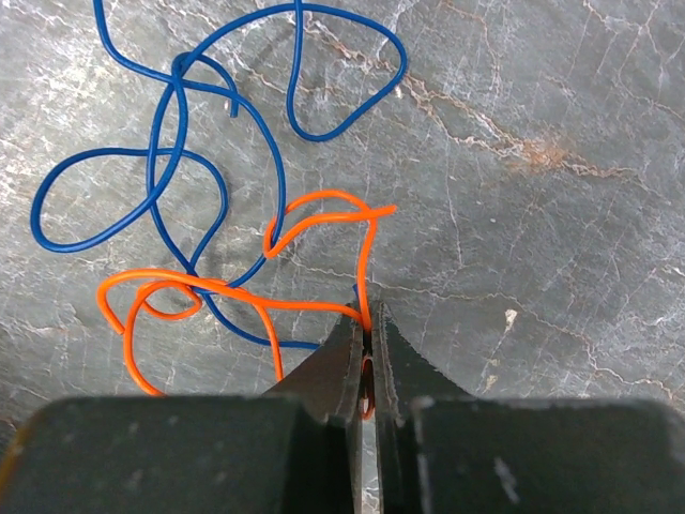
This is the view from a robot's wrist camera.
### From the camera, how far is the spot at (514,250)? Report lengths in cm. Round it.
15 cm.

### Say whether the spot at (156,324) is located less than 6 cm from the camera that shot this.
No.

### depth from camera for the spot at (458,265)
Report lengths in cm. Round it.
15 cm.

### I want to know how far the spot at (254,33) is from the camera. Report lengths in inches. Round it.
5 in.

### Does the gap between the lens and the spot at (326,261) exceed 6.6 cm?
Yes.

